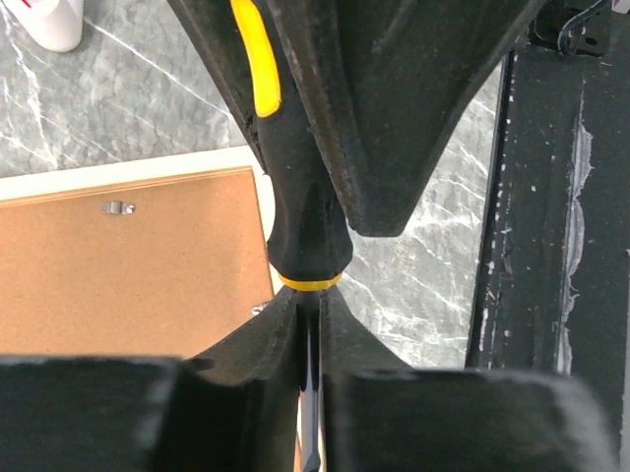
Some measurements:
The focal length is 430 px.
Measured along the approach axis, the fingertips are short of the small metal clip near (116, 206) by 0.119 metres.
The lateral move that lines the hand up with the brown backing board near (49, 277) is 0.182 metres left.
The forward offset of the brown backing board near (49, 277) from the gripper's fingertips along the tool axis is 0.074 metres.
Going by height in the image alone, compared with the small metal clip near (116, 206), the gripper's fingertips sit lower.
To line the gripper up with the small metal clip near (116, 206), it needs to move 0.143 metres left.
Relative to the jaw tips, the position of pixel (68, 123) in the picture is higher.
